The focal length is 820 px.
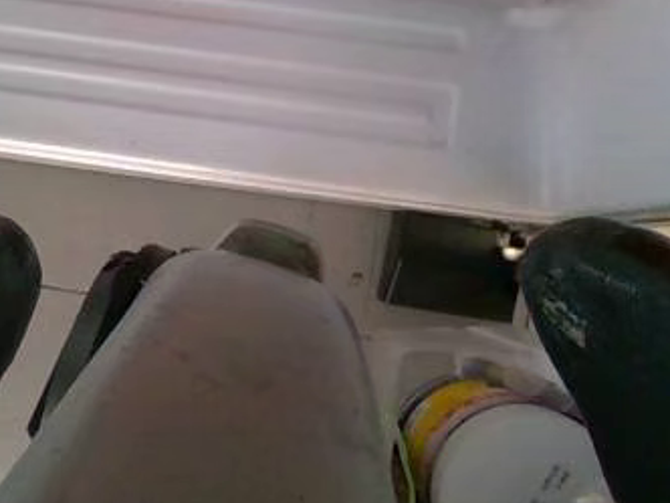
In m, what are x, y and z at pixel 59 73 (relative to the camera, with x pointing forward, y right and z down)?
(0.454, -0.160, -0.103)

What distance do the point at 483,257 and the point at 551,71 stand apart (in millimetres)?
140

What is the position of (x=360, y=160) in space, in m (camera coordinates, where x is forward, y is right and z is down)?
(0.482, 0.014, -0.054)

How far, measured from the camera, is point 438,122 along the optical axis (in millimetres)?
483

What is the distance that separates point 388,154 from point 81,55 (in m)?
0.188

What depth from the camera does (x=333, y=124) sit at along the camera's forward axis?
0.478 metres

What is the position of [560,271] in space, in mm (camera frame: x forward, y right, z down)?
(101, 26, 2)

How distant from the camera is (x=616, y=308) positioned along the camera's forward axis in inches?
3.53

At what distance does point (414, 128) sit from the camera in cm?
48.2

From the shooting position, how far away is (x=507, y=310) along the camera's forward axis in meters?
0.582

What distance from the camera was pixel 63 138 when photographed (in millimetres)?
459

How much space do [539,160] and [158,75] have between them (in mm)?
224

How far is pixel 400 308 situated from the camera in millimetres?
587

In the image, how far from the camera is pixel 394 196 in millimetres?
488

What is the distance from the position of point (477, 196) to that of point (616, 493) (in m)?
0.400

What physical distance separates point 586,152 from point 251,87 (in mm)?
185

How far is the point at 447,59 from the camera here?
479 mm

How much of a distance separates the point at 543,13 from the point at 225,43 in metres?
0.181
